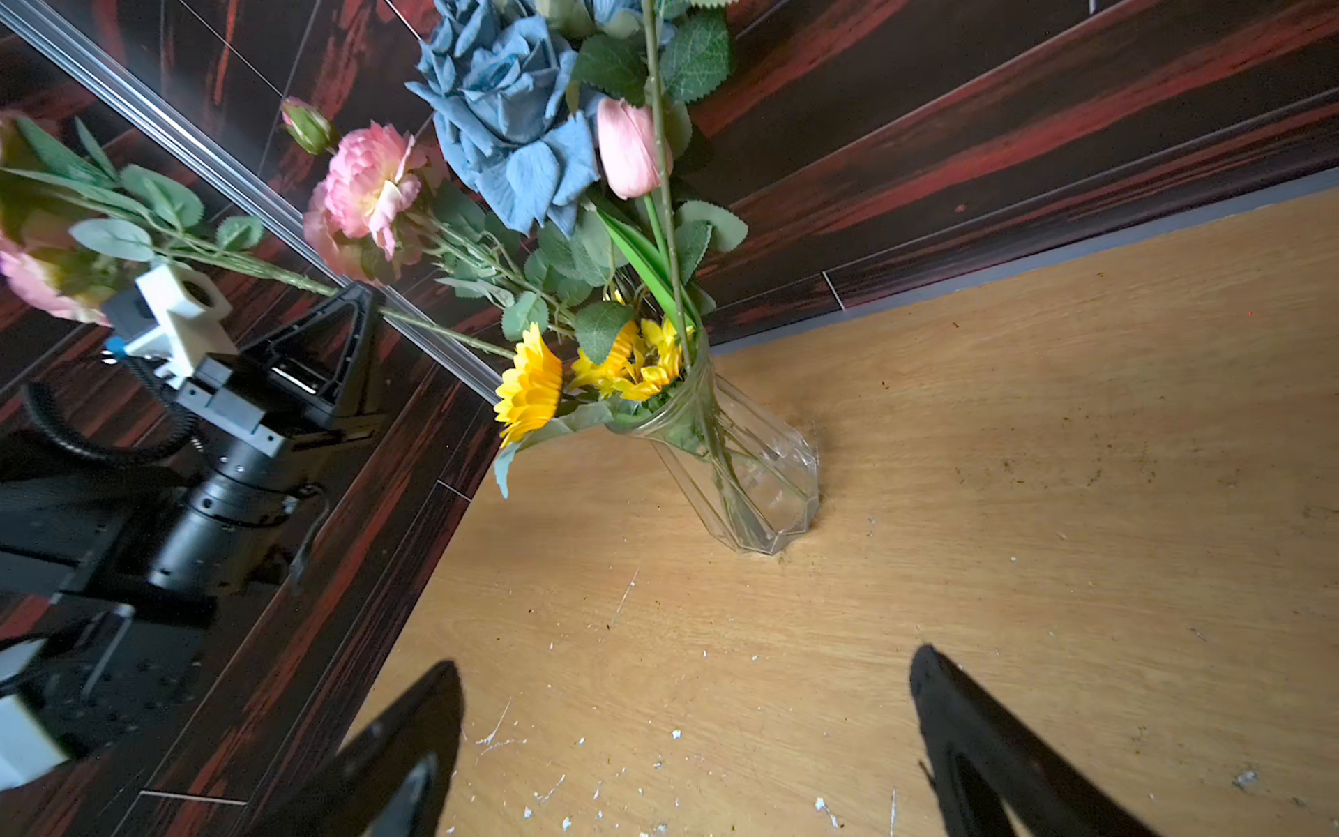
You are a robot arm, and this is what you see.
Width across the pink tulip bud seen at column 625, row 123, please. 0.029m
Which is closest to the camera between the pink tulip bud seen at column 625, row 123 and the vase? the pink tulip bud
